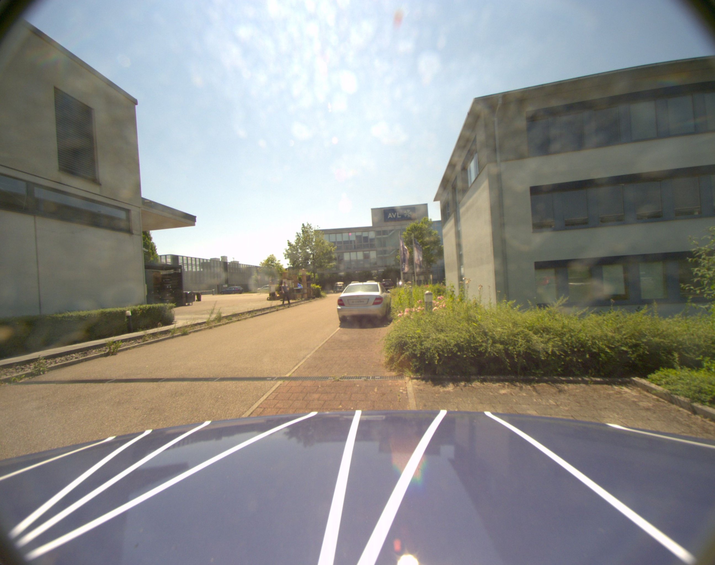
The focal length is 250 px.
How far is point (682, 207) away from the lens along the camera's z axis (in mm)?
9871

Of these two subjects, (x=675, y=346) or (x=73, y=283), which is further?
(x=73, y=283)

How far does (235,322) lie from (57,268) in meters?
5.66

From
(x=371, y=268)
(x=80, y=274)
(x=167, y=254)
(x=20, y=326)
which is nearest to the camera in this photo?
(x=20, y=326)

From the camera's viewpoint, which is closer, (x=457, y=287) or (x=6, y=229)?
(x=6, y=229)

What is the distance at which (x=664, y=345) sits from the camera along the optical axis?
3.40 metres

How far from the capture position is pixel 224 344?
7.38 meters

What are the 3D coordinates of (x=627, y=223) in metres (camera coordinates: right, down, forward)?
(10.86, -2.48, 10.14)

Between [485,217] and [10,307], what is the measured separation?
16.2 m

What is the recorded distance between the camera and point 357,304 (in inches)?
323

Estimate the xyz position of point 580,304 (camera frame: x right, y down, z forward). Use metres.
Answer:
(9.24, 0.81, 10.46)

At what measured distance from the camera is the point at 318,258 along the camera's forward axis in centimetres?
3702

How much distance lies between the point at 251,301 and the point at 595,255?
968 inches

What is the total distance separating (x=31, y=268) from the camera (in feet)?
22.9

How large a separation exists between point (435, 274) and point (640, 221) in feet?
115

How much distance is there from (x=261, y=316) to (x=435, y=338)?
1147cm

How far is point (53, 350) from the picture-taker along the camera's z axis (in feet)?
21.1

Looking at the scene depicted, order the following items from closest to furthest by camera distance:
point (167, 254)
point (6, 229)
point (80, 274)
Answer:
1. point (6, 229)
2. point (80, 274)
3. point (167, 254)

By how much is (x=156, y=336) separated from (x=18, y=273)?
11.7ft

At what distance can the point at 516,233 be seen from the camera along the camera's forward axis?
10685 mm

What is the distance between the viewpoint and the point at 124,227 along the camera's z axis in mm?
9593

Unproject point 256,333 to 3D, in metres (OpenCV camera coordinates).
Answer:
(-3.56, 1.68, 8.69)

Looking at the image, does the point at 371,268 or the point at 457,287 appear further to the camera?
the point at 371,268
